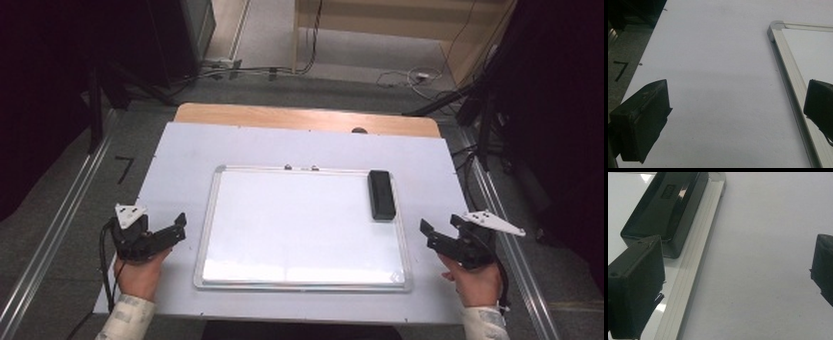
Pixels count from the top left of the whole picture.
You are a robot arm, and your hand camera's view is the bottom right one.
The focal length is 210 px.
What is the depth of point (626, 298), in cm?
6.9
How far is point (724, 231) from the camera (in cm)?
22.6
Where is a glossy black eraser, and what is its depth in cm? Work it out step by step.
Location: (666, 202)
Opposite edges: (644, 193), (695, 212)
Size in pixels = √((695 - 644)² + (212 - 193)²) = 54 px
True size ≈ 5.6 cm
Depth = focal length × true size / size in pixels = 210 × 5.6 / 54 = 21.8 cm
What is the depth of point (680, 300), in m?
0.177
